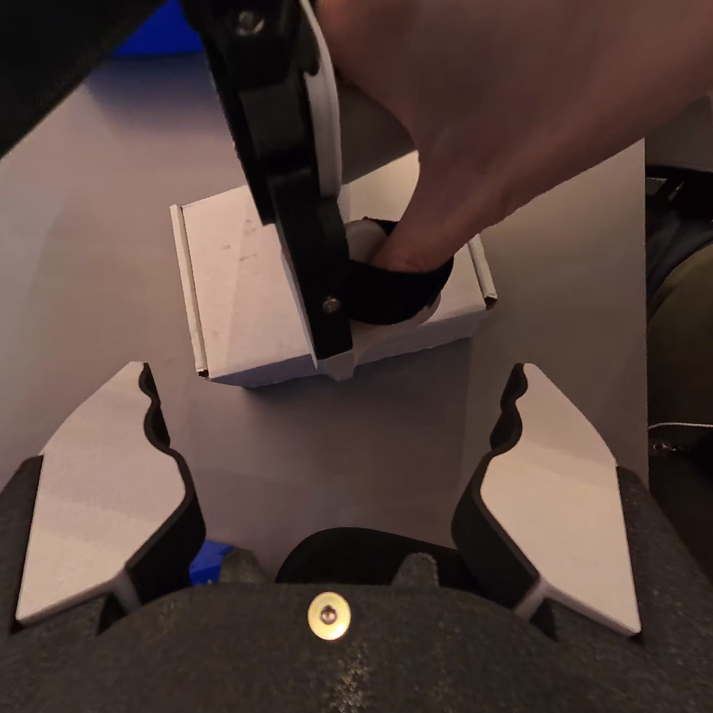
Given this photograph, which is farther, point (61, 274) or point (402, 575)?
point (61, 274)

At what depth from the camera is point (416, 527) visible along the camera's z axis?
19.7 centimetres

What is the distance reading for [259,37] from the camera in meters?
0.061

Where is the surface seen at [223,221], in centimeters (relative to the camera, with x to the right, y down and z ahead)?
(-7.5, -7.5, 19.4)

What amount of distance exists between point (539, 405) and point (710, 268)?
0.846 feet

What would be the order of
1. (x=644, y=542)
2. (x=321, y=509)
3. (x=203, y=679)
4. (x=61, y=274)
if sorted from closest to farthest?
(x=203, y=679)
(x=644, y=542)
(x=321, y=509)
(x=61, y=274)

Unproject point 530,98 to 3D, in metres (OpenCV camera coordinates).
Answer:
(0.038, -0.057, 0.083)

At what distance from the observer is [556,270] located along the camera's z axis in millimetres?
225

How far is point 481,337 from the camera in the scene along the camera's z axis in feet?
0.722

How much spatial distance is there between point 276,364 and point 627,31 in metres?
0.155

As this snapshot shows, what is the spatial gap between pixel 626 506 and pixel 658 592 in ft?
0.056

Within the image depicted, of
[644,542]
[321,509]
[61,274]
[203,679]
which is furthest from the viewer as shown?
[61,274]

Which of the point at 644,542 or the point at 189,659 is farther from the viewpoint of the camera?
the point at 644,542

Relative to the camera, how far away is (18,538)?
0.056 m

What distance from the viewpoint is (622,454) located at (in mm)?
195

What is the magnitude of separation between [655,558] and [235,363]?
16.5 centimetres

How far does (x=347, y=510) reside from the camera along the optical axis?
0.666 feet

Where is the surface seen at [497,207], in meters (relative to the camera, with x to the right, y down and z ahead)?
(0.038, -0.040, 0.099)

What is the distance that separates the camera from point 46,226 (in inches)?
11.28

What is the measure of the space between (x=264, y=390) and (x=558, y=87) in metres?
0.198

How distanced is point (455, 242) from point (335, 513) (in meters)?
0.166

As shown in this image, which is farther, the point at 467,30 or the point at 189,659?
the point at 467,30

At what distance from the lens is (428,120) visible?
0.299 ft
